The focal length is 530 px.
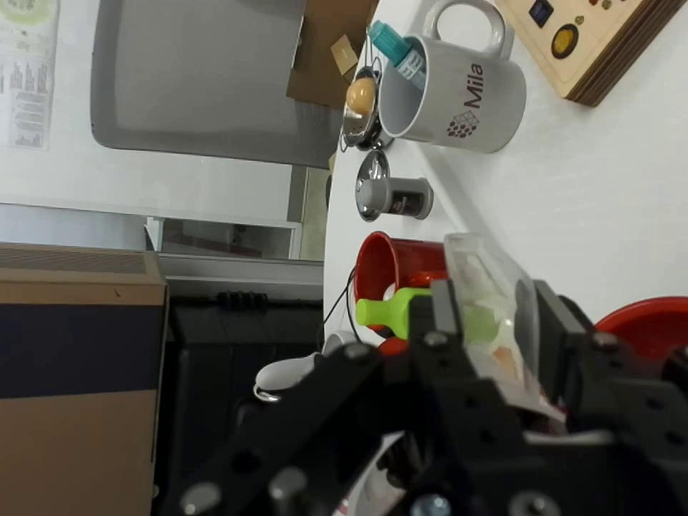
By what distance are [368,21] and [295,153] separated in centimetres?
29.7

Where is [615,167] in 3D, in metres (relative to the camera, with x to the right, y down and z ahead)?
(0.185, -0.062, 0.344)

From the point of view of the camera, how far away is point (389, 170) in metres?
0.652

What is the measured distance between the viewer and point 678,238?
0.299 m

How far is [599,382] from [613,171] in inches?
11.00

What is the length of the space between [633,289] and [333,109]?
837 millimetres

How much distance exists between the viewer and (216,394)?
3.113 feet

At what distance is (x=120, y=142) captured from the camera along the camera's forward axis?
921 millimetres

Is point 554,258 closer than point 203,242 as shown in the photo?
Yes

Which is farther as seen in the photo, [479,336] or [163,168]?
[163,168]

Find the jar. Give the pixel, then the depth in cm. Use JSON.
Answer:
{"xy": [485, 300], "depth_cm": 15.7}

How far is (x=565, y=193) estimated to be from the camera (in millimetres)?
384

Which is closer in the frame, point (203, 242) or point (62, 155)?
point (62, 155)

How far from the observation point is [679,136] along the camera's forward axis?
0.302 meters

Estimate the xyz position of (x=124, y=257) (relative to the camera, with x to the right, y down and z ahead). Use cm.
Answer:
(-40.9, -0.1, 102.5)

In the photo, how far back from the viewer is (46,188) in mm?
2086

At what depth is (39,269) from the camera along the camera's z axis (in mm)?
849

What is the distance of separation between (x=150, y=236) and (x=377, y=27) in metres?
2.101
